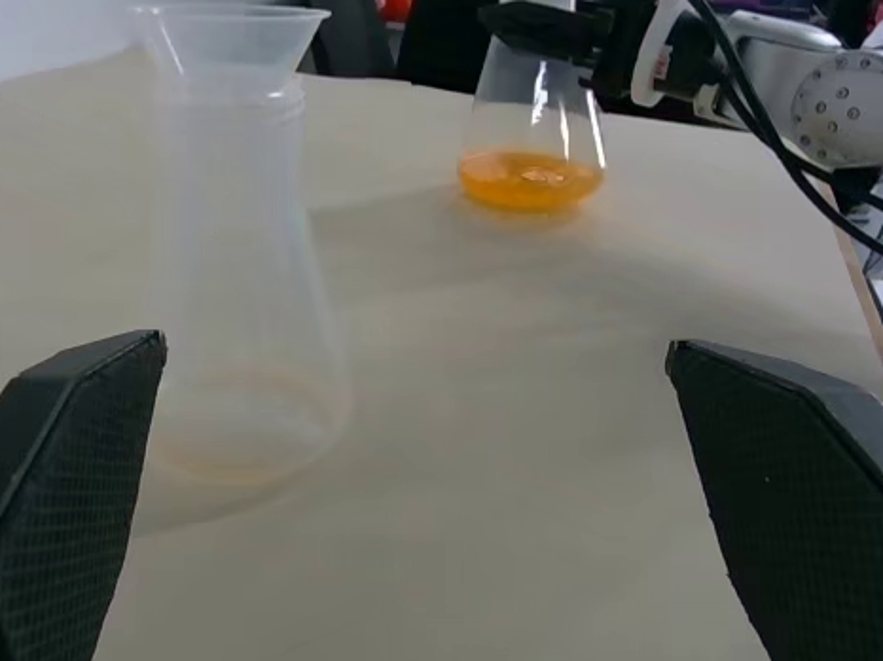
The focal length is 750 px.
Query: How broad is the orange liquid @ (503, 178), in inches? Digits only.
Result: 1.3
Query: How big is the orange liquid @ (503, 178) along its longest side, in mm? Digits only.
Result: 83
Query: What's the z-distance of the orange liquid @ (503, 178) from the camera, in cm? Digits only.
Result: 44.2
